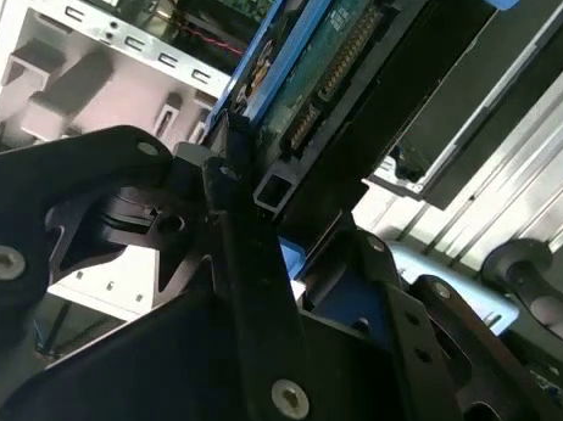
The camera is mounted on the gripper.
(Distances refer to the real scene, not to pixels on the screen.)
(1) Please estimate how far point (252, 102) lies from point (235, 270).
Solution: Around 95 mm.
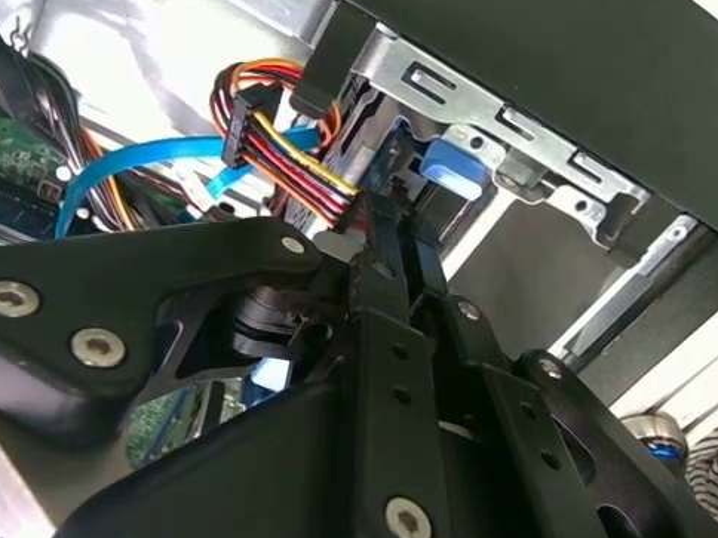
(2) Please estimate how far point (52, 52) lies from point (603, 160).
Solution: Around 270 mm.
